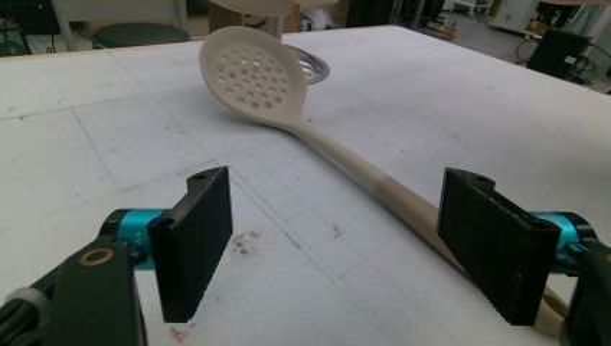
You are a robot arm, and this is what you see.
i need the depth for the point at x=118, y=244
65 mm
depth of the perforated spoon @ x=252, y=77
298 mm
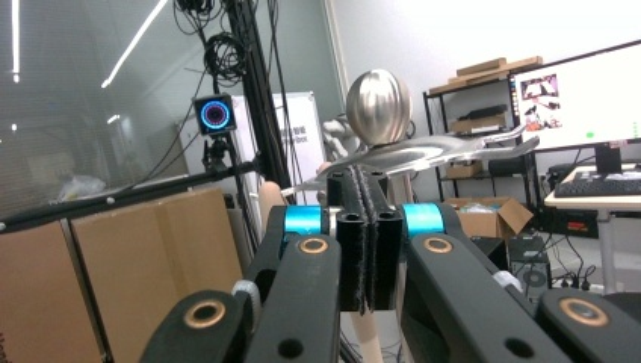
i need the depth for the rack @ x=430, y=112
3061 mm
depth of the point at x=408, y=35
3064 mm
